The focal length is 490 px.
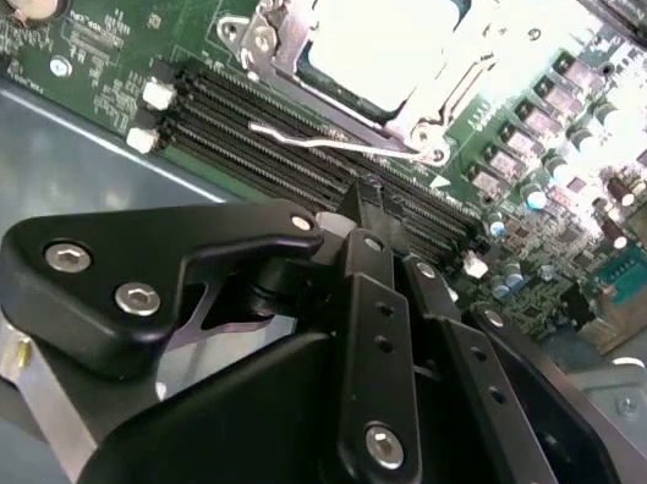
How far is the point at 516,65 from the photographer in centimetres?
17.6

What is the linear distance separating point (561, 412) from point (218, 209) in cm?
8.1

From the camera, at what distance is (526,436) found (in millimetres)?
75

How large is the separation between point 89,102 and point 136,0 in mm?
47

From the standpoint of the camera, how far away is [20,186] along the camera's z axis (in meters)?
0.164

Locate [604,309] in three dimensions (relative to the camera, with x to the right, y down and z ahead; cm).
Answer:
(13.5, 3.3, 22.8)

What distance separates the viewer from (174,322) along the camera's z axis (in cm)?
7.2

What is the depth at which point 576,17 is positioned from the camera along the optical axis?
16.6 centimetres

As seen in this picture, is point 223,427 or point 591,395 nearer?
point 223,427

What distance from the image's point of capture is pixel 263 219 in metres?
0.107

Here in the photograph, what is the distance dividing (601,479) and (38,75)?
222 millimetres

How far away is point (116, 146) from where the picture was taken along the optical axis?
0.201 m

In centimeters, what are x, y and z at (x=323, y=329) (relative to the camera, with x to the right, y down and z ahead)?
(0.0, 1.7, 9.6)

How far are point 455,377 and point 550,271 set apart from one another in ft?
0.546

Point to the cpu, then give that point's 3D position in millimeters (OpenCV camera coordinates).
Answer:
(383, 26), at (20, -74, 165)

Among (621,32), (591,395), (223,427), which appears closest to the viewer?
(223,427)

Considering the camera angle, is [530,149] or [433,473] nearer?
[433,473]

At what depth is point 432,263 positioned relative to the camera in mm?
227
